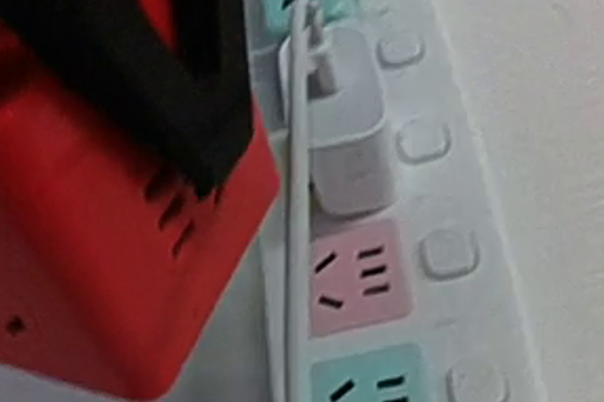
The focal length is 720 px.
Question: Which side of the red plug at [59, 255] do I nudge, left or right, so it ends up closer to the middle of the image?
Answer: Left.

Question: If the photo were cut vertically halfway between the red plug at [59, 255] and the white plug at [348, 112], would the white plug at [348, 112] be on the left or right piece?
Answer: Right.

